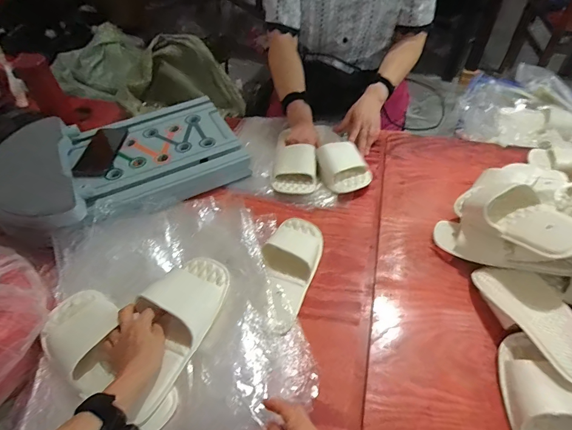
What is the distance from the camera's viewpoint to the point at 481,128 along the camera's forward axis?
3.087 feet

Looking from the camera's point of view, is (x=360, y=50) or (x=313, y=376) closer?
(x=313, y=376)

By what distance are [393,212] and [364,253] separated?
0.126 m

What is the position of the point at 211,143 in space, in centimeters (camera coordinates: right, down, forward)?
(-17.0, -16.3, 82.5)

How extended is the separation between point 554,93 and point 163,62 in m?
1.232

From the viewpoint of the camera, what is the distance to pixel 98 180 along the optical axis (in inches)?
28.89

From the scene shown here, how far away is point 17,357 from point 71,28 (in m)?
2.194

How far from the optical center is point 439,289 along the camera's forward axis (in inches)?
24.39

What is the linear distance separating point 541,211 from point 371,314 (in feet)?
1.047

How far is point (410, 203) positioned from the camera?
76.3 cm

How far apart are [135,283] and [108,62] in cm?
123.0

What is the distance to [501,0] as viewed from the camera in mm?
1665

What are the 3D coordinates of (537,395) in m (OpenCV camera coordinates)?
(0.338, 0.241, 0.467)

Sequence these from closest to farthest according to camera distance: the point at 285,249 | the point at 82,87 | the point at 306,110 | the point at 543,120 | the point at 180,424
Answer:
the point at 180,424 < the point at 285,249 < the point at 306,110 < the point at 543,120 < the point at 82,87

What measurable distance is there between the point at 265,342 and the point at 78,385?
10.62 inches

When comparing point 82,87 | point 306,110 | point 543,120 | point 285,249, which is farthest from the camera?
point 82,87

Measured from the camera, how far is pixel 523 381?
0.487 metres

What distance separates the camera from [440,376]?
1.689 ft

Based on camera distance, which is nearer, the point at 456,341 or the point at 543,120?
the point at 456,341

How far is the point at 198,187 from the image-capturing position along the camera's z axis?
0.776 meters

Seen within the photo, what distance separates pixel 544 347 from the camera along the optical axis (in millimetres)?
492

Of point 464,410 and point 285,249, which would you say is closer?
point 464,410

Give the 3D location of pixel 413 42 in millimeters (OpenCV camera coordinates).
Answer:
(314, -423, 878)
